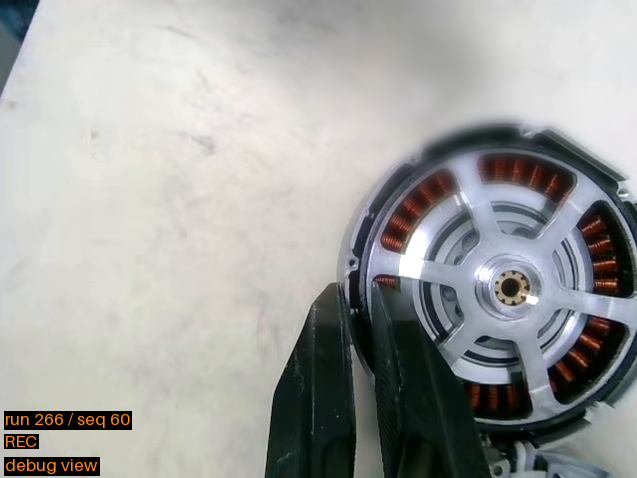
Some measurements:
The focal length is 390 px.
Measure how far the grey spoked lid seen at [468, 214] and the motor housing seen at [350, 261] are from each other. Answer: approximately 31 millimetres
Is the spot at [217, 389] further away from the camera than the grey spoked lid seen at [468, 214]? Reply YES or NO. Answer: YES
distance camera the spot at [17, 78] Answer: approximately 152 millimetres
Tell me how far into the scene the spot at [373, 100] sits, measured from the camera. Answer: approximately 147 millimetres
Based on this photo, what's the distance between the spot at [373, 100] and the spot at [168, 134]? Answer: approximately 77 millimetres
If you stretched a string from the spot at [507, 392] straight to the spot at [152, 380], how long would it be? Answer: approximately 100 millimetres
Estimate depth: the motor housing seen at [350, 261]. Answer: approximately 100 millimetres
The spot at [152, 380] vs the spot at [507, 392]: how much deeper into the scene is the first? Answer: approximately 24 millimetres
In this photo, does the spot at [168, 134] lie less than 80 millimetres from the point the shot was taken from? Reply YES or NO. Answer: NO
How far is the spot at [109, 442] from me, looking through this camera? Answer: approximately 115 millimetres
